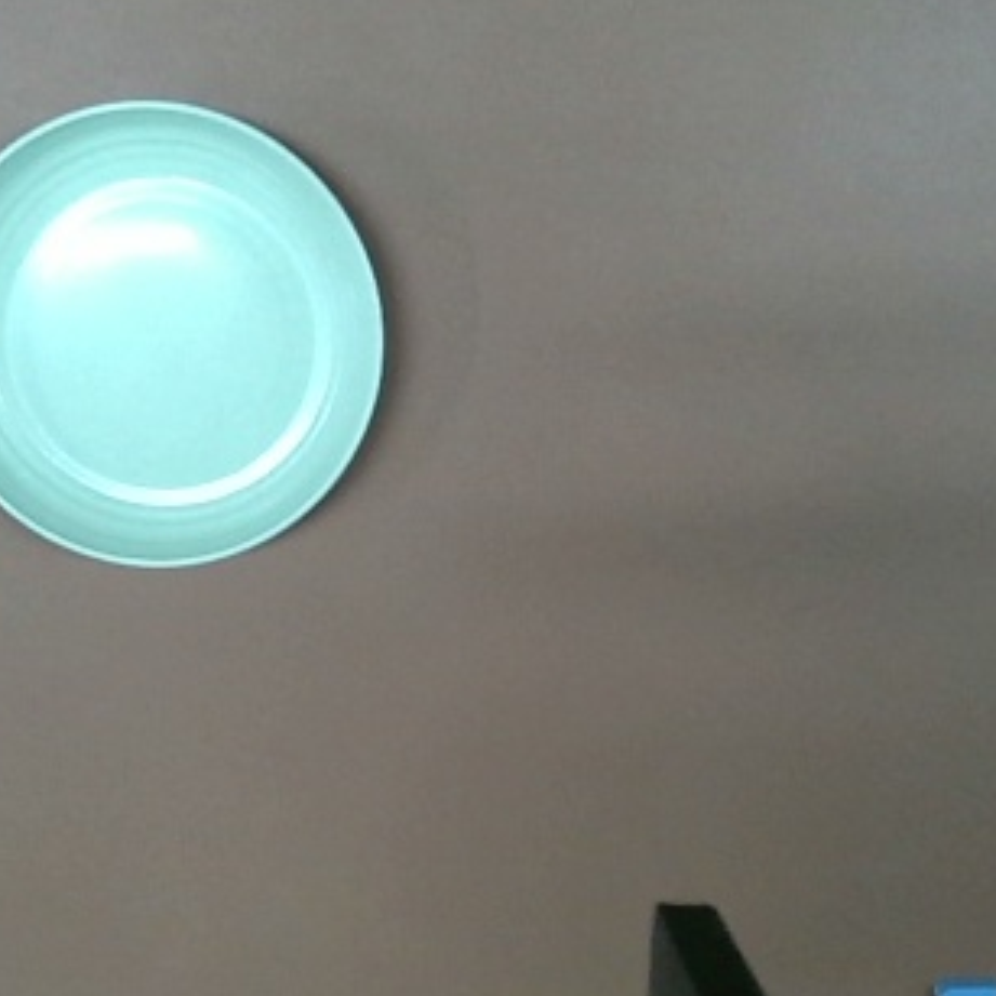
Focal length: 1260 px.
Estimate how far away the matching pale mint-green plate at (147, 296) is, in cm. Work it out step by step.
Real size ≈ 19.9 cm
Edge pixels: (152, 105), (152, 566)
Size in the image = 566 − 105 = 461 px
Depth = focal length × real size ÷ size in the image = 1260 × 19.9 ÷ 461 = 54.4 cm
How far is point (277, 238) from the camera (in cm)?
54.6
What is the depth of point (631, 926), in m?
0.623
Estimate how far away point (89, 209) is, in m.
0.546
